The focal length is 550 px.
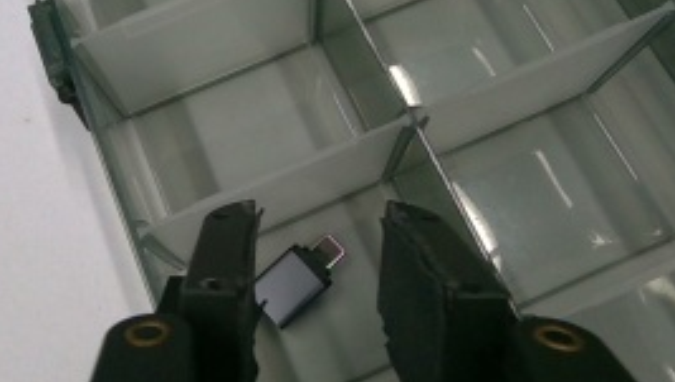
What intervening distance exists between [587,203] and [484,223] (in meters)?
0.03

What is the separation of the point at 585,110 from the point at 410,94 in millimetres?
49

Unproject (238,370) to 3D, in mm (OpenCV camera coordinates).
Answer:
(-13, 24, 72)

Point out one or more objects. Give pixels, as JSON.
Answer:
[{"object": "clear organizer box", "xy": [516, 92]}]

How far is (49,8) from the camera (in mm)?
130

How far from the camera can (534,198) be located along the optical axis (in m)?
0.16

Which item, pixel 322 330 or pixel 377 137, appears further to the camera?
pixel 322 330

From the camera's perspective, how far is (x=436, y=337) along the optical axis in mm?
75

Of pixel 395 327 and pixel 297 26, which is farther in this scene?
pixel 297 26

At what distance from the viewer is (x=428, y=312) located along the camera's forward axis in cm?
7.8

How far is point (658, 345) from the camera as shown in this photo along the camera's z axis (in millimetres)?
151

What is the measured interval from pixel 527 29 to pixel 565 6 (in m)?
0.01

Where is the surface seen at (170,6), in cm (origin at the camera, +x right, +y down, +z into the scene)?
(-3.9, -4.3, 12.4)

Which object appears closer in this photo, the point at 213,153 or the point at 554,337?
the point at 554,337

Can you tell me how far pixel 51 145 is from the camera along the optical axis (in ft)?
0.52

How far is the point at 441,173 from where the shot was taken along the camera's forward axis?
4.60 inches

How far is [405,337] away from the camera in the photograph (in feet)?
0.29

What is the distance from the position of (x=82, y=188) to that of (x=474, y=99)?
11.1 centimetres
